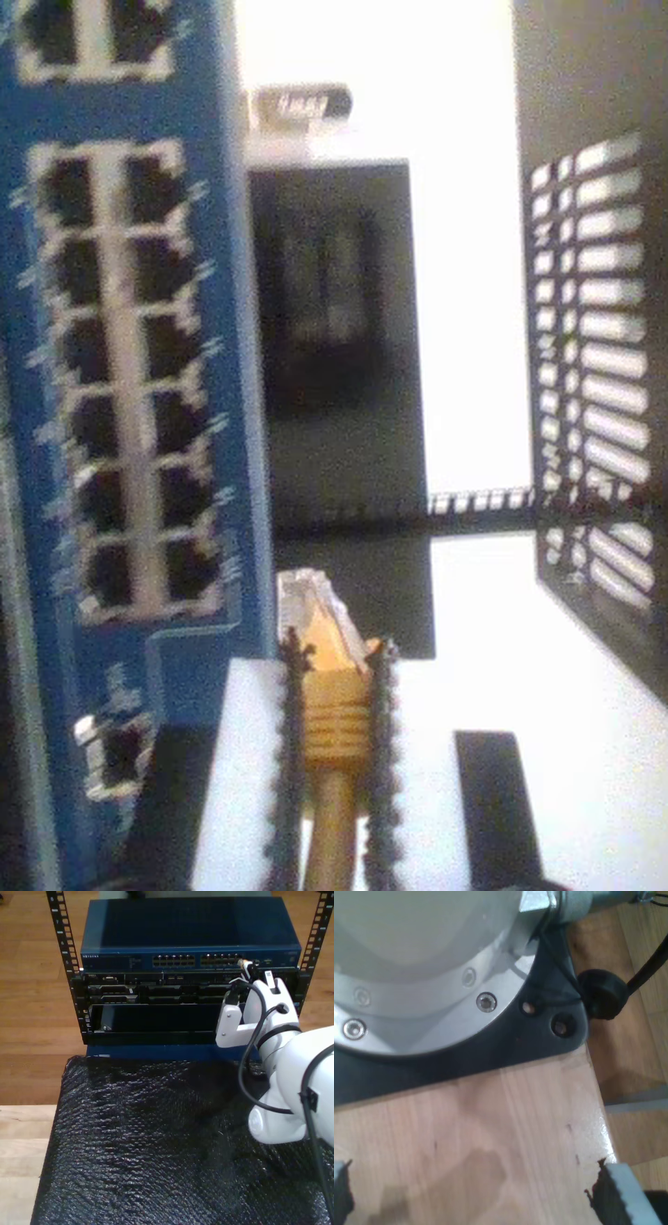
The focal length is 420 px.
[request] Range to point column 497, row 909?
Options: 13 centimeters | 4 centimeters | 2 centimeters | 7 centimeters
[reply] 13 centimeters
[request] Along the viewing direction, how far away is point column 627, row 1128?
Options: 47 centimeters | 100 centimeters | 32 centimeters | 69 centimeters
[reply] 100 centimeters
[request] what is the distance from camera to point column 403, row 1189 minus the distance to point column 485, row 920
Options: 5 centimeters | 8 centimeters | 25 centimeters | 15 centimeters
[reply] 5 centimeters
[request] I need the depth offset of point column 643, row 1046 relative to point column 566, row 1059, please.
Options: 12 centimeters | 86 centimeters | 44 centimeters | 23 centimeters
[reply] 86 centimeters
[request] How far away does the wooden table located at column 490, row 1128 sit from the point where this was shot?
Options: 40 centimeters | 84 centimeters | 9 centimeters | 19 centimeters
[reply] 19 centimeters
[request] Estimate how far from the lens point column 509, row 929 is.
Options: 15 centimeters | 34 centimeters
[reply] 15 centimeters
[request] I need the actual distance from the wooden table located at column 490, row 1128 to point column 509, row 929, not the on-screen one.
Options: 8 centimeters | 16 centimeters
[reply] 8 centimeters
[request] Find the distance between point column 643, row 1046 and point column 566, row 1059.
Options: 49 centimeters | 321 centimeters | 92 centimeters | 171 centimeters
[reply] 92 centimeters
